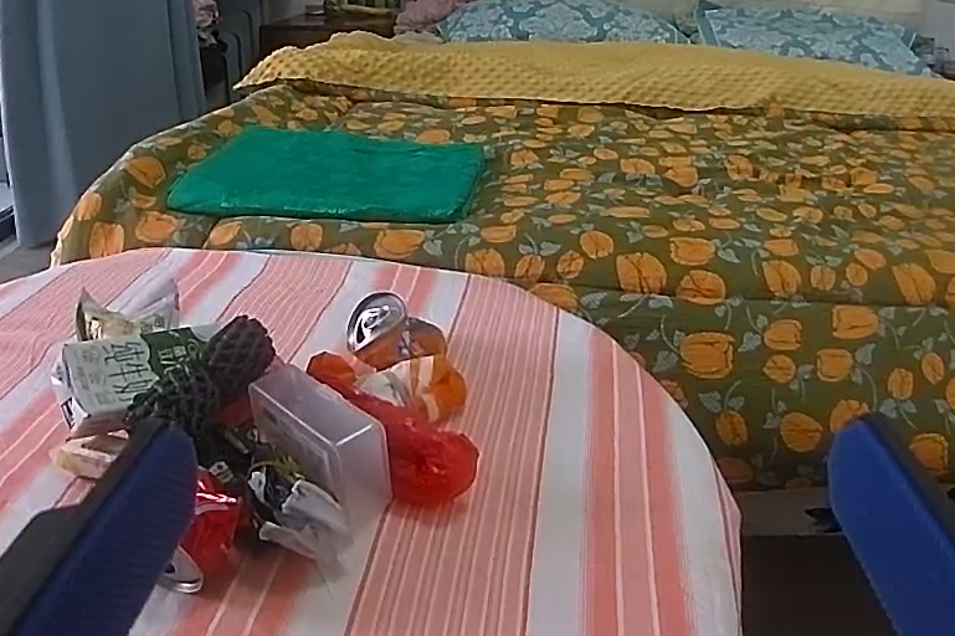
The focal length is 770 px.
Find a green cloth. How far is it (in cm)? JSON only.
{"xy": [263, 169], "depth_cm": 89.7}
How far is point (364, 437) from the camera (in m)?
0.385
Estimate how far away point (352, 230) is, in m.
0.771
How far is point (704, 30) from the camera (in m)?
2.189
